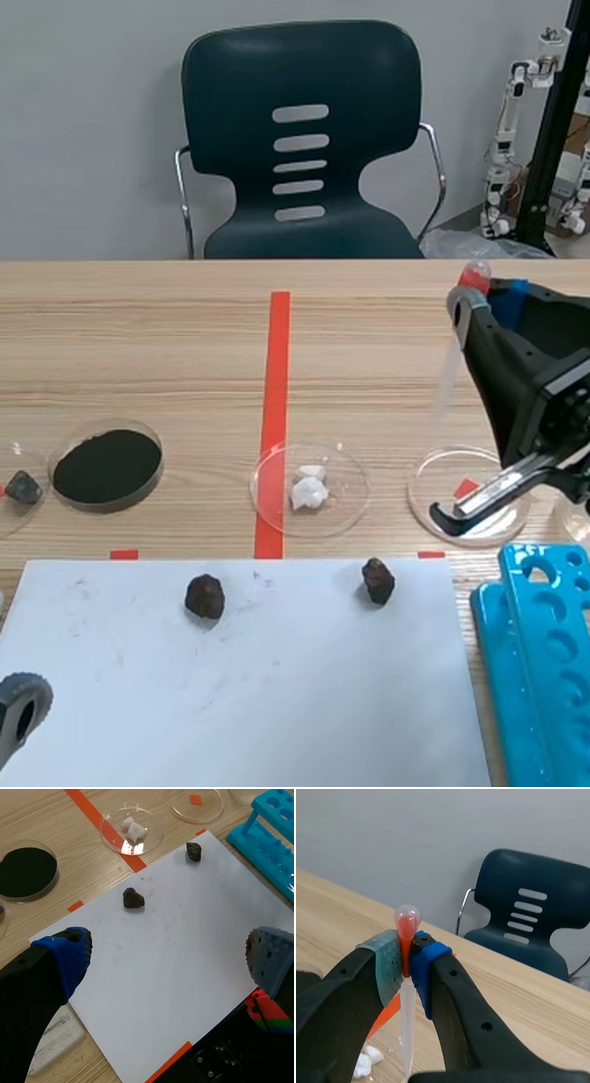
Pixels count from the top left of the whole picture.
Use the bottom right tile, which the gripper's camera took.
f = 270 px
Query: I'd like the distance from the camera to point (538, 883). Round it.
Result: Its depth is about 102cm.
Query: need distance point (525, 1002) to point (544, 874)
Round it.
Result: Close to 72cm.
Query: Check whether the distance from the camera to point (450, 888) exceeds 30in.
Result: Yes.
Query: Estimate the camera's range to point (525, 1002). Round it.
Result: Point (525, 1002) sits about 42cm away.
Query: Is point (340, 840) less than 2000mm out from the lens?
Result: Yes.
